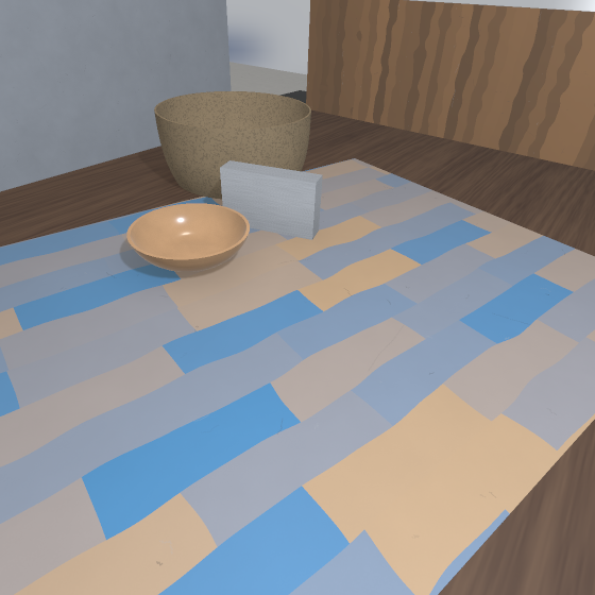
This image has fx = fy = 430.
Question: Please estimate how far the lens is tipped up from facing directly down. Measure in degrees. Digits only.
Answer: 53

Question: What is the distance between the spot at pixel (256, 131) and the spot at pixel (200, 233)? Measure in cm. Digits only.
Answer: 13.1

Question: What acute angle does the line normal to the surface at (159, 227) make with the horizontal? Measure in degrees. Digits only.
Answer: 39

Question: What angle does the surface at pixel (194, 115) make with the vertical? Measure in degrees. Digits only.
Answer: 3

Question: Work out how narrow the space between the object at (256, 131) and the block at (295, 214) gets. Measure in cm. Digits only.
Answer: 2.7

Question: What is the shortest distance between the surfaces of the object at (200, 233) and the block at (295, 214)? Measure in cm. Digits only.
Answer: 2.0

